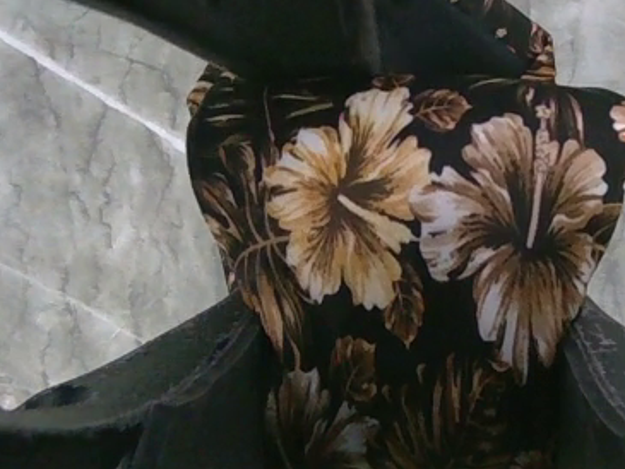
(1) Check which of the spot at pixel (83, 247) and the spot at pixel (338, 329) is farther from the camera.
Solution: the spot at pixel (83, 247)
(2) Who is nearer to the camera, the spot at pixel (177, 7) or the spot at pixel (110, 122)?
Solution: the spot at pixel (177, 7)
(3) Is the spot at pixel (610, 267) at a shallower depth than the spot at pixel (302, 216)?
Solution: no
(4) How far is the spot at pixel (177, 7) to the spot at pixel (110, 122) in inches?
Solution: 2.6 in
(5) How much distance separates the camera from the spot at pixel (245, 228) in inches?
Solution: 4.1 in
(6) need distance the spot at pixel (83, 247) to the spot at pixel (302, 216)
I need it in inches.
Solution: 3.3 in
